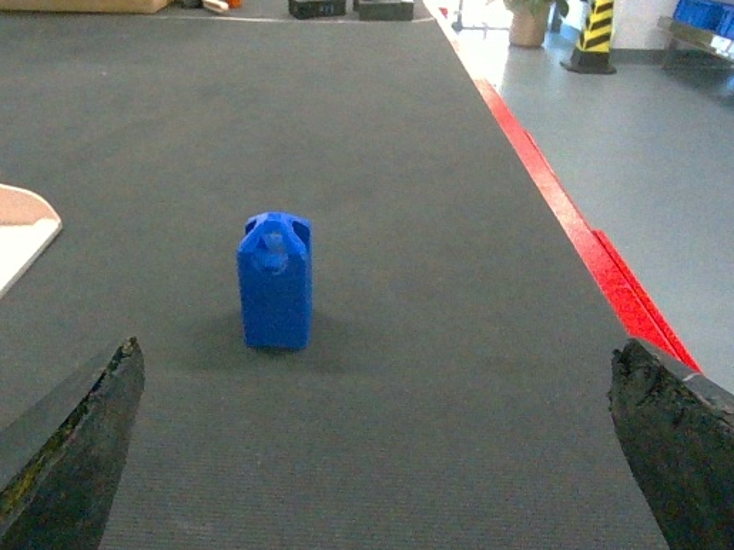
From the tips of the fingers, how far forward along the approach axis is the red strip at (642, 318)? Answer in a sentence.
Counting only the direction the gripper points, the red strip at (642, 318) is ahead of the jaw tips by 10.4 inches.

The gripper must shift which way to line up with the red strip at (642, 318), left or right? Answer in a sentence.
Horizontally, the red strip at (642, 318) is offset from the gripper to the right.

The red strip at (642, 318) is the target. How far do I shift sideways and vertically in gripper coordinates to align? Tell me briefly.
The gripper should go 9.3 inches right and 8.2 inches down.

